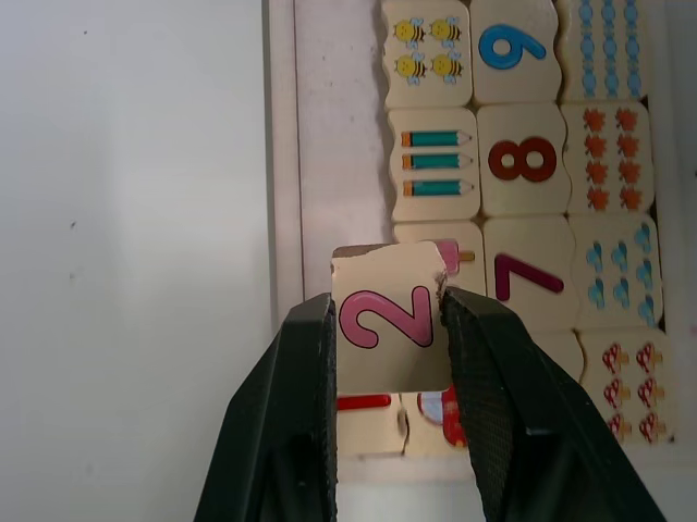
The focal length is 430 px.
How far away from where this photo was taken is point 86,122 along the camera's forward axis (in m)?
0.138

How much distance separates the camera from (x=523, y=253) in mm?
135

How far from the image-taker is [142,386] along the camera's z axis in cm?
13.4

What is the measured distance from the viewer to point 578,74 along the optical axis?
0.137 metres

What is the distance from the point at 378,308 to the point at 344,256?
15 millimetres

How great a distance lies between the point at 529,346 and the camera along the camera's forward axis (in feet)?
0.236

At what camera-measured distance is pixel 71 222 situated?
136mm

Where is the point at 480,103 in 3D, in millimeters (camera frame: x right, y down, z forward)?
(42, -50, 137)

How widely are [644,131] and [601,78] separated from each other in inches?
0.86

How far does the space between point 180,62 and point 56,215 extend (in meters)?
0.064

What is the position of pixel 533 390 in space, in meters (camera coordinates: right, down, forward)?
(0.027, 0.020, 0.064)

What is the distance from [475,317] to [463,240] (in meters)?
0.059

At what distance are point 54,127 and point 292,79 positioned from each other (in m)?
0.079

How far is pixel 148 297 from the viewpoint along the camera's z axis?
0.445ft

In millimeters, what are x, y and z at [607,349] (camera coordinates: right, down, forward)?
(81, 28, 134)

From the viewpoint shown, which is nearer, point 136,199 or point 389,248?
point 389,248

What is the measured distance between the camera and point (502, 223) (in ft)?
0.443

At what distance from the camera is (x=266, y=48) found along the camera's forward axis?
0.456 feet

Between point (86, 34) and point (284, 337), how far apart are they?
132mm

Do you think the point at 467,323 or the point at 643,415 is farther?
the point at 643,415
